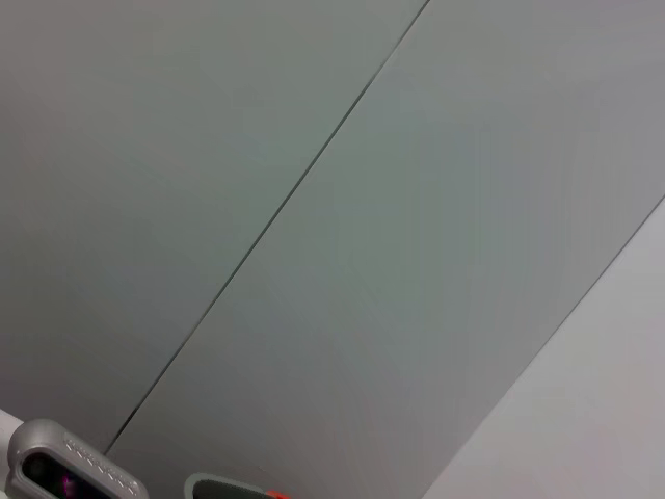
Could you tell me how far apart the spot at pixel (x=299, y=169) and the spot at pixel (x=133, y=73) really are, in cm? A rough figure will do. Answer: about 20cm
How far is the spot at pixel (x=35, y=133) from me, looking through this camera, in cm? A rough figure will do. Answer: about 67cm
In three-dimensional space, how far apart are the spot at pixel (x=35, y=133) and the spot at pixel (x=307, y=427), in cm? A rough figure will do. Answer: about 48cm
Give the 3D distance separating the spot at pixel (x=284, y=323) and the spot at pixel (x=6, y=169). I need it in cm. A rough figure will do. Answer: about 35cm
